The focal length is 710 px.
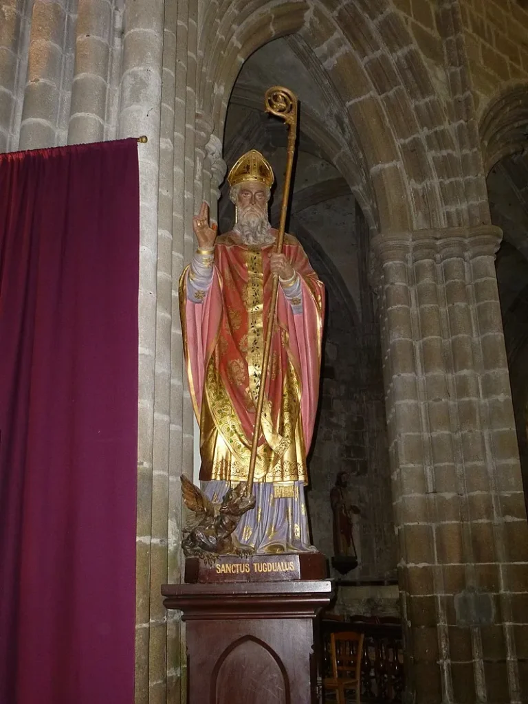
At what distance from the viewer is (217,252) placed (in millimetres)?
4156

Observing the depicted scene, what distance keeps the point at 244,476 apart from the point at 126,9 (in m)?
3.09

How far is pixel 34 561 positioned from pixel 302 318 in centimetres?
193

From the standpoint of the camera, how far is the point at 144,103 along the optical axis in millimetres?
4293

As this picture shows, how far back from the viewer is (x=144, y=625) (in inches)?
138

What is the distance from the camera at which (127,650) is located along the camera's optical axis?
10.6 ft

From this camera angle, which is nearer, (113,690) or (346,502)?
(113,690)

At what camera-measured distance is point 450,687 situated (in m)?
6.30

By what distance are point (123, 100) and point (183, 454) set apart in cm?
218

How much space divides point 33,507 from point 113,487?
402 millimetres

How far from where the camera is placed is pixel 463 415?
7000mm

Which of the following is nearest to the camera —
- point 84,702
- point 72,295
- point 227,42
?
point 84,702

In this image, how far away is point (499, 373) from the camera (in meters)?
7.02

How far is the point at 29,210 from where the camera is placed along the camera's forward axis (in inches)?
158

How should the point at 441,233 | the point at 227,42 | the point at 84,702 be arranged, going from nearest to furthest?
the point at 84,702 → the point at 227,42 → the point at 441,233

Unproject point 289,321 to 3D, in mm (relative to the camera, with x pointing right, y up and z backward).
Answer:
(146, 177, -4125)

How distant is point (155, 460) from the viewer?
152 inches

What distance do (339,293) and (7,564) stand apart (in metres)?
11.2

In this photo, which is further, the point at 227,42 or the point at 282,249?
the point at 227,42

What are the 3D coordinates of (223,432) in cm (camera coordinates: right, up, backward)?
(-22, -43, -382)

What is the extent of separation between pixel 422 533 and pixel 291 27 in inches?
214

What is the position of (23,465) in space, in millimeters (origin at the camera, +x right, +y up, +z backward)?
(-1206, -571, -3570)

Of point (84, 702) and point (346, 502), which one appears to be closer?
point (84, 702)
